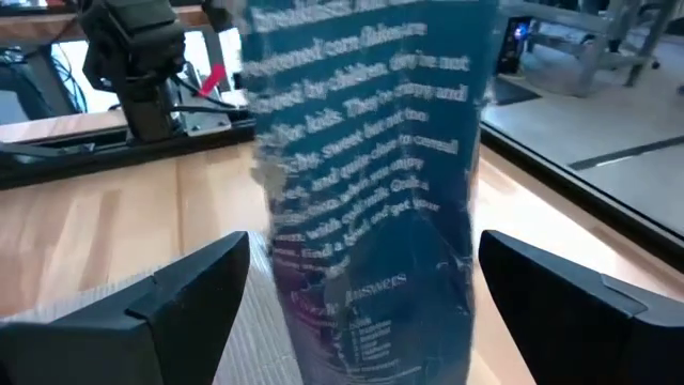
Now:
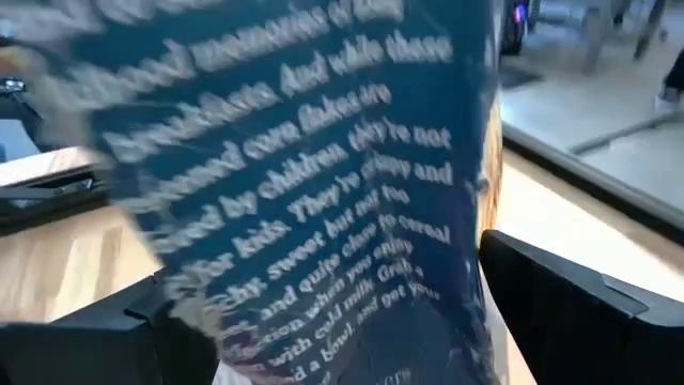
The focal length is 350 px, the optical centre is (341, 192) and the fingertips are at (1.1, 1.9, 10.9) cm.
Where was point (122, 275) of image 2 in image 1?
[119, 230]
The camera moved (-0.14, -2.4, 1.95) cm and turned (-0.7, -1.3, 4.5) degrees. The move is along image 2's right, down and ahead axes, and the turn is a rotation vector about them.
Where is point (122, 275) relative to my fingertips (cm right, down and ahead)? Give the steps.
Same point in image 1: (119, 230)
Lens distortion: small
With the camera's turn undone = (119, 230) rotated by (0.7, 1.3, -4.5) degrees = (134, 242)
Disparity in y = 242 - 275 = -33 px
Pixels from centre = 242 - 192 = 50 px
Depth = (focal length * move down - pixels from centre * move ahead) / disparity = (350 * (-2.4) - 50 * 1.95) / (-33) = (-840 - 97.5) / (-33) = -937.5 / (-33) = 28.4 cm
Right of the camera ≈ -18.1 cm
Down from the camera ≈ 6.8 cm
From the fingertips = (right, down, depth) - fingertips = (-18.1, 6.8, 28.4) - (1.1, 1.9, 10.9) = (-19.2, 4.9, 17.5) cm
If I closed now, would that point be between the fingertips? no
